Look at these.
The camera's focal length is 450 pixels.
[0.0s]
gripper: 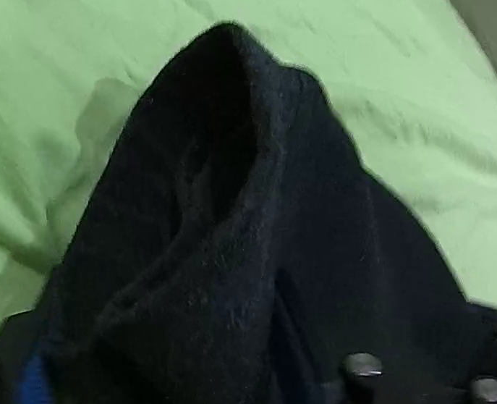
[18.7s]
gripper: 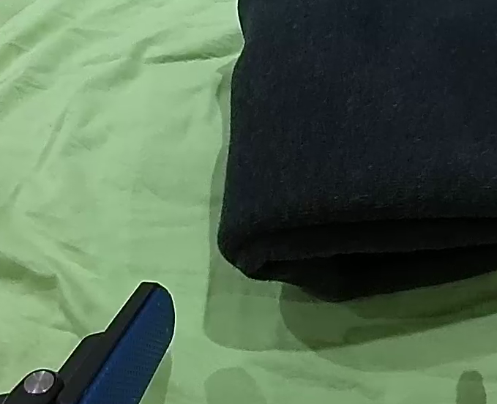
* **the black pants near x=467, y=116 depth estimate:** 12 cm
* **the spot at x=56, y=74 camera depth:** 27 cm
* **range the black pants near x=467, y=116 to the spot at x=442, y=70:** 2 cm
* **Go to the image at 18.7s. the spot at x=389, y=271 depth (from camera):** 15 cm
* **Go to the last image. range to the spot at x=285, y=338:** 15 cm
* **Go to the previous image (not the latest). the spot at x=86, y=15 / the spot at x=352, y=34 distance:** 20 cm
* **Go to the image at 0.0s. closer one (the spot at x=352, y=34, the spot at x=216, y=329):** The spot at x=216, y=329
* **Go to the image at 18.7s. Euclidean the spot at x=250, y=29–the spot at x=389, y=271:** 10 cm
